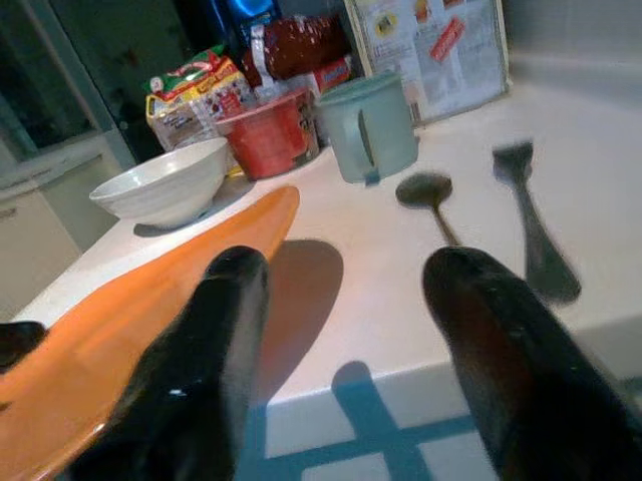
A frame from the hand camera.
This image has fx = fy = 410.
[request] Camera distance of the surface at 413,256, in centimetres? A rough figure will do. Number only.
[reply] 23
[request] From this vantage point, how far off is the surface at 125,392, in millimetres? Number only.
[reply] 60
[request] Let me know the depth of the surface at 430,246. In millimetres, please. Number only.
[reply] 230
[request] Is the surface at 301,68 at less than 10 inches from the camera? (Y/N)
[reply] N
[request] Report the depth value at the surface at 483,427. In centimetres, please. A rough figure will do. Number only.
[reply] 8
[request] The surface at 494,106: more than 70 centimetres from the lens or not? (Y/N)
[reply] N
